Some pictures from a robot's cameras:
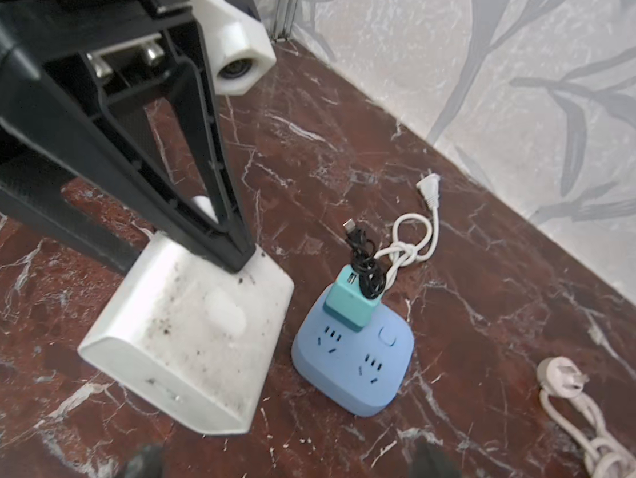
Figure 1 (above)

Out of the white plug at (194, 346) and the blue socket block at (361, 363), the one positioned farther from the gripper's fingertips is the blue socket block.
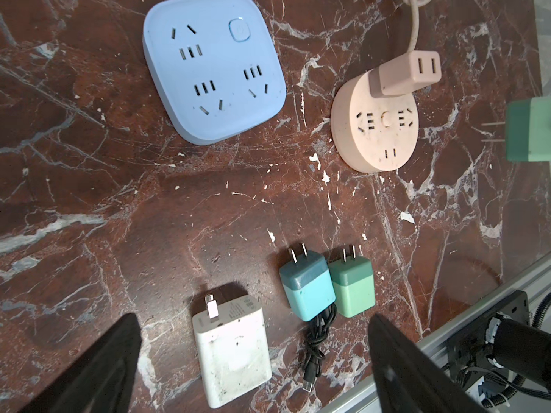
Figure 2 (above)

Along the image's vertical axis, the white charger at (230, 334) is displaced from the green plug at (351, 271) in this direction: down.
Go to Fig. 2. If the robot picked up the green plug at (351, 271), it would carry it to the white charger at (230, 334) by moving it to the left in the frame.
